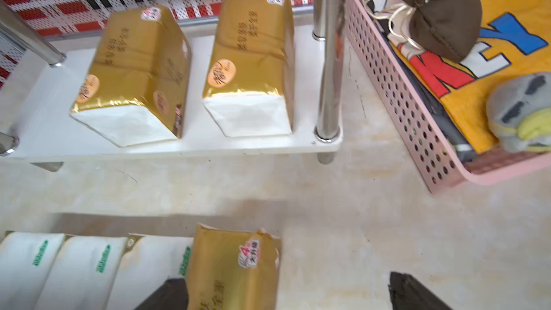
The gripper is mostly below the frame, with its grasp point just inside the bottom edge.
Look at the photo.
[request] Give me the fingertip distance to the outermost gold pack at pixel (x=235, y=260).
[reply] roughly 131 millimeters
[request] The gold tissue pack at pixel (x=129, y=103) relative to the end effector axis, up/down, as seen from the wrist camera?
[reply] up 41 millimeters
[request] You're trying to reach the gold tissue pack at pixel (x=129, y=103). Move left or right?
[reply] left
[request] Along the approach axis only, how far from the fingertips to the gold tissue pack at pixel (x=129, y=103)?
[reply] roughly 170 millimeters
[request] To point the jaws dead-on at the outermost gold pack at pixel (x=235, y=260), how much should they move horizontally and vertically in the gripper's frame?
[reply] left 50 millimeters, then down 80 millimeters
